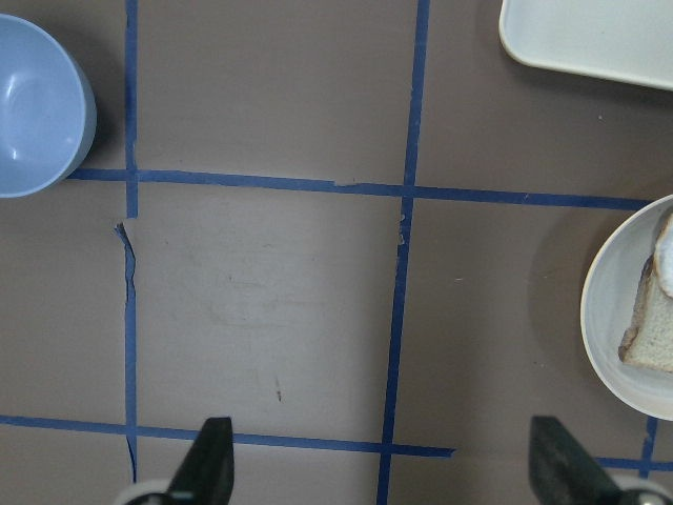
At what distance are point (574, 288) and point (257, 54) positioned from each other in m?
0.339

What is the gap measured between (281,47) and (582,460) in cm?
37.7

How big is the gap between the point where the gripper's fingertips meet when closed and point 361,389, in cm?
29.5

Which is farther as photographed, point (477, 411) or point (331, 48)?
point (477, 411)

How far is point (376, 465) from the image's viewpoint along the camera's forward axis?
45.8 cm

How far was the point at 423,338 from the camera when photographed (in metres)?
0.438

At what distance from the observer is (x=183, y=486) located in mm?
111

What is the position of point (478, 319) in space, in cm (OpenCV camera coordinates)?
(12.4, 5.8, 43.4)

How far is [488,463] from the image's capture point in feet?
1.492

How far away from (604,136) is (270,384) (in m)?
0.361

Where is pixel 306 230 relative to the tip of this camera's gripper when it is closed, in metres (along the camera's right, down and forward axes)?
(-0.041, -0.078, 0.266)

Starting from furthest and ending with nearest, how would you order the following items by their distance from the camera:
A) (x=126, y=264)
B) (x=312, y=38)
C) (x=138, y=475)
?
(x=138, y=475), (x=126, y=264), (x=312, y=38)

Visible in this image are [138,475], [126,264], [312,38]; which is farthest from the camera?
[138,475]

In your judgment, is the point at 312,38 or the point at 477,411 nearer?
the point at 312,38

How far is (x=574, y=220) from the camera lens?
0.419m

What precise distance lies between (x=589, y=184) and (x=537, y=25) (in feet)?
0.452

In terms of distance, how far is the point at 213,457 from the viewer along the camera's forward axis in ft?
0.412

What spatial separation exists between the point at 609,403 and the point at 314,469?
278mm

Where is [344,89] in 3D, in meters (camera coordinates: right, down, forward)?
(0.004, -0.138, 0.408)

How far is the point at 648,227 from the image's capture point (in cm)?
40.8

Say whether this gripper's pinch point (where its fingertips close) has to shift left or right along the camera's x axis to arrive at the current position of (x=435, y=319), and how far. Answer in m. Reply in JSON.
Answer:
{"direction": "right", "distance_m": 0.074}

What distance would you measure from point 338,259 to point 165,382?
0.197 meters

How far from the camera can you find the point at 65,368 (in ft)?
1.479

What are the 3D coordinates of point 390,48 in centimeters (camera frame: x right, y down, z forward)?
(4.2, -17.0, 40.2)

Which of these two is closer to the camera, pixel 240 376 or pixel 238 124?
pixel 238 124

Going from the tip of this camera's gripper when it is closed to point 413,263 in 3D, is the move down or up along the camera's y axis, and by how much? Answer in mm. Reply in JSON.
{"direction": "up", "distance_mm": 50}

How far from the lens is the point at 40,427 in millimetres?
460
